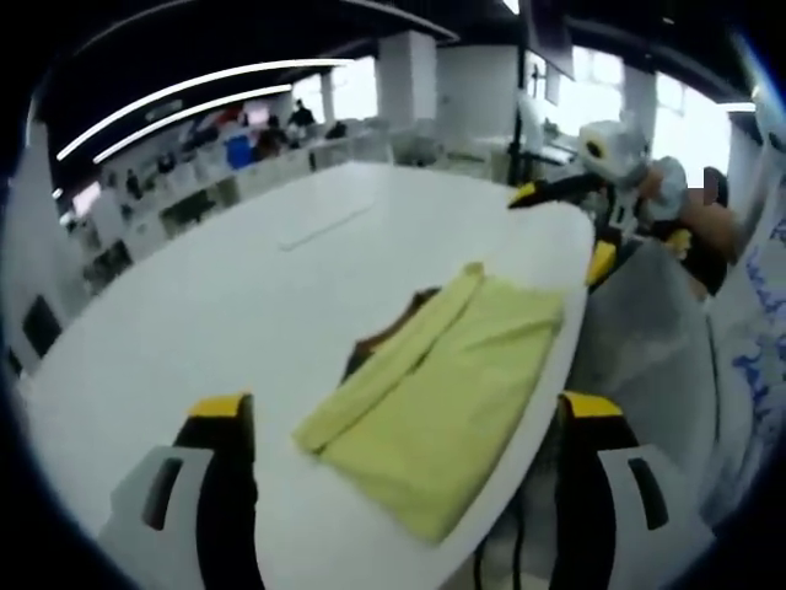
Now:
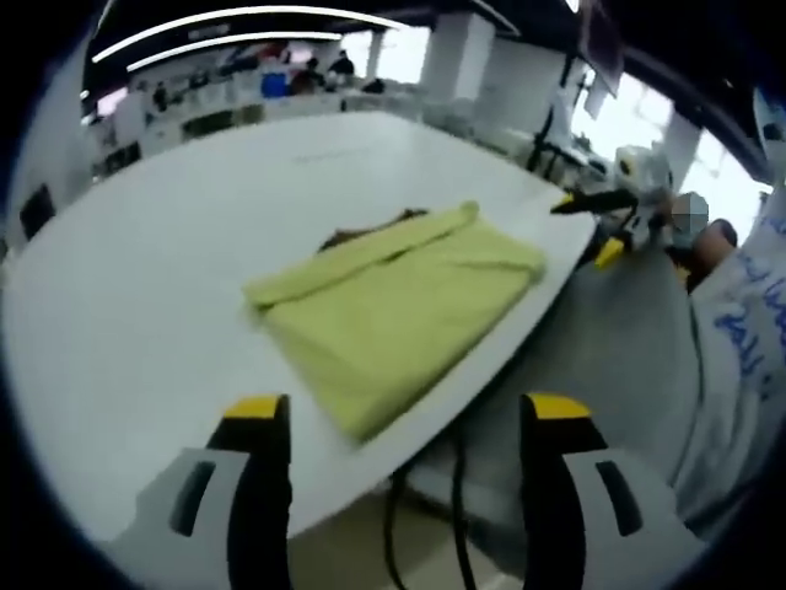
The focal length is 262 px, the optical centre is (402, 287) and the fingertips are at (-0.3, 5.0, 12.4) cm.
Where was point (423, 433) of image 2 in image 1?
[488, 516]
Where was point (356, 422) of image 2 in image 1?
[434, 530]
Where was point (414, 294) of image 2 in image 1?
[451, 395]
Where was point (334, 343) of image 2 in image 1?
[394, 469]
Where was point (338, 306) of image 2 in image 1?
[385, 431]
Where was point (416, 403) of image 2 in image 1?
[478, 495]
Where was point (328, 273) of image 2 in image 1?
[364, 400]
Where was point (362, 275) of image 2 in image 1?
[397, 390]
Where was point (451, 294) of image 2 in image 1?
[485, 381]
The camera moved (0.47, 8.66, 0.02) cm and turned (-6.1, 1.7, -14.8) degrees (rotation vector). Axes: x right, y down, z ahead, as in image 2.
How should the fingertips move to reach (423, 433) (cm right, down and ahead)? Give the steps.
Same point in image 1: (488, 516)
Lens distortion: too large to triangulate
Depth by eye ~ 17.8 cm
Right of the camera ~ 1.6 cm
Down from the camera ~ 11.1 cm
From the fingertips = (right, down, depth) - fingertips = (1.6, 11.1, 17.8) - (-0.3, 5.0, 12.4) = (1.9, 6.1, 5.4) cm
Between the fingers? no
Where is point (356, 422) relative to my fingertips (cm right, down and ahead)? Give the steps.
Same point in image 1: (434, 530)
Lens distortion: too large to triangulate
Depth by eye ~ 16.3 cm
Right of the camera ~ -3.2 cm
Down from the camera ~ 9.4 cm
From the fingertips = (right, down, depth) - fingertips = (-3.2, 9.4, 16.3) - (-0.3, 5.0, 12.4) = (-2.9, 4.4, 3.9) cm
Between the fingers? no
